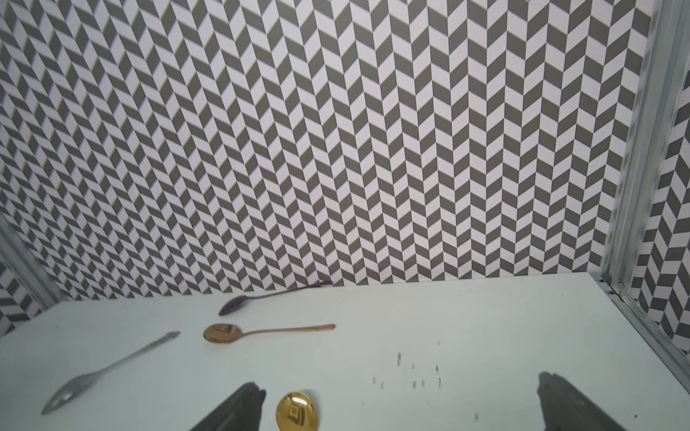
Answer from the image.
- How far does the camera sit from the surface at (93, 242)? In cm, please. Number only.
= 65.5
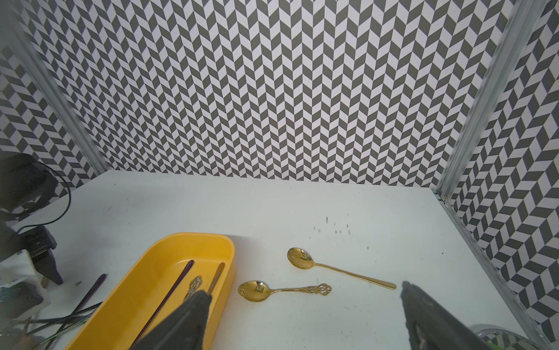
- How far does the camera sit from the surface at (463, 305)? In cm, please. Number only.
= 34.0
